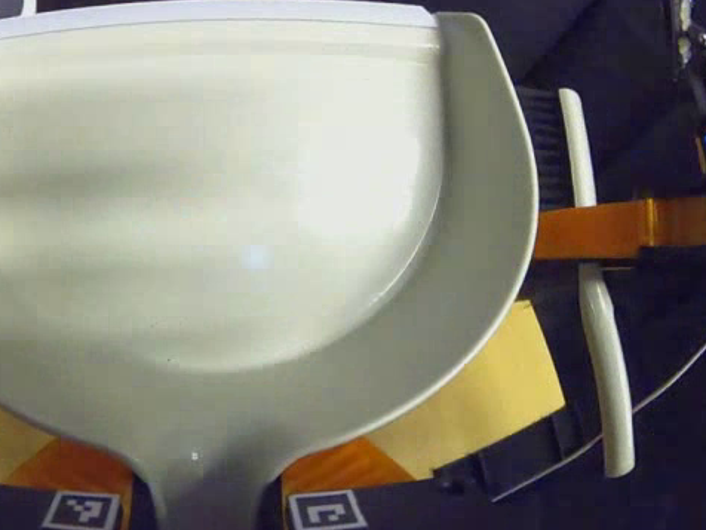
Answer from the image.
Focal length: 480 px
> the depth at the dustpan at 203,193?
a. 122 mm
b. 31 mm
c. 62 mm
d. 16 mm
a.
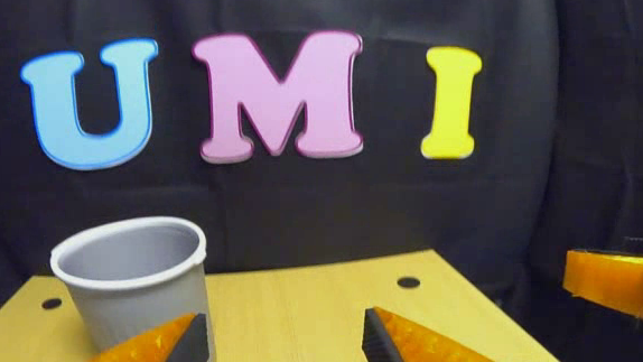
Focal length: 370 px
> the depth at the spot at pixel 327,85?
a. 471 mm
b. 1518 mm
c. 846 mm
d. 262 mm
a.
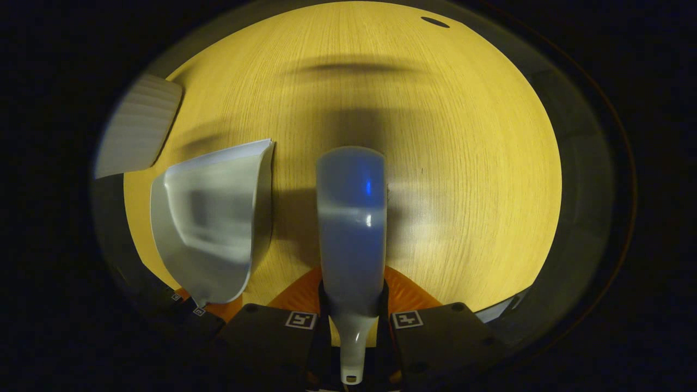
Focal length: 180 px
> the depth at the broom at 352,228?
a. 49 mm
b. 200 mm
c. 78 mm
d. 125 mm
c.
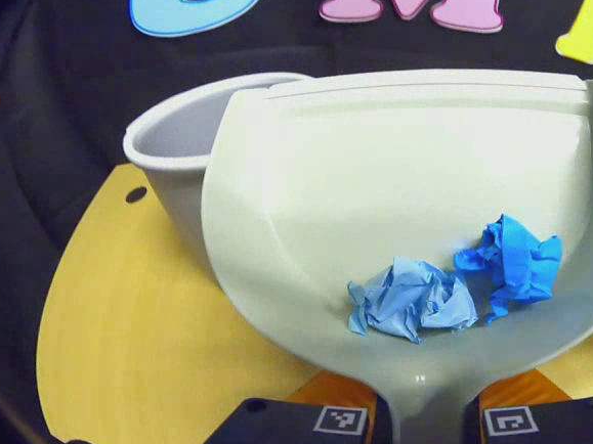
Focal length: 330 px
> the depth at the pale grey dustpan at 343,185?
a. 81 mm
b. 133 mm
b.
